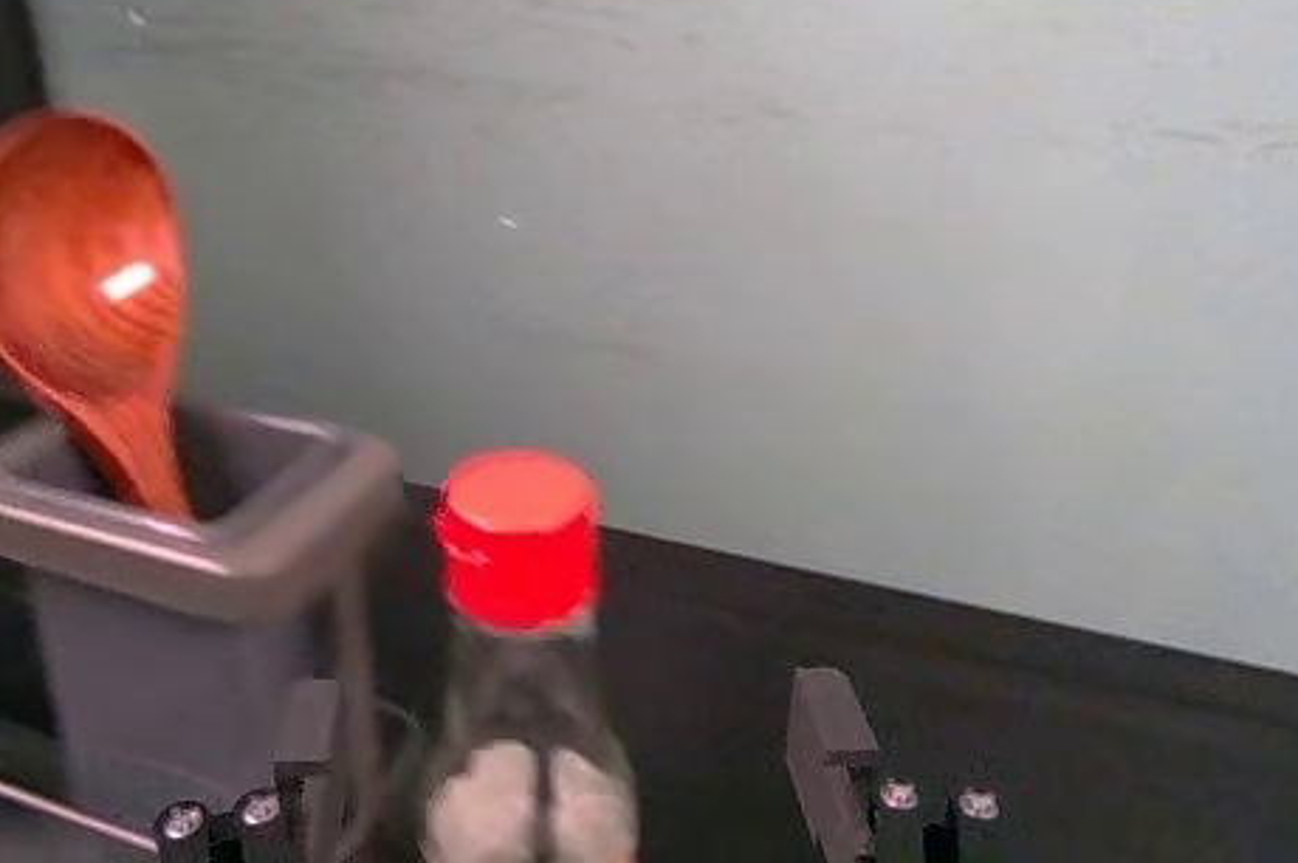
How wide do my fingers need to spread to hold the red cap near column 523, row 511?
3.0 cm.

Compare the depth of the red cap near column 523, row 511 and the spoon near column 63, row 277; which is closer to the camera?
The red cap.

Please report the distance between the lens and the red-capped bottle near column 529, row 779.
22.0 cm.

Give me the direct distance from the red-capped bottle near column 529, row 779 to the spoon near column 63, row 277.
15.1 cm.

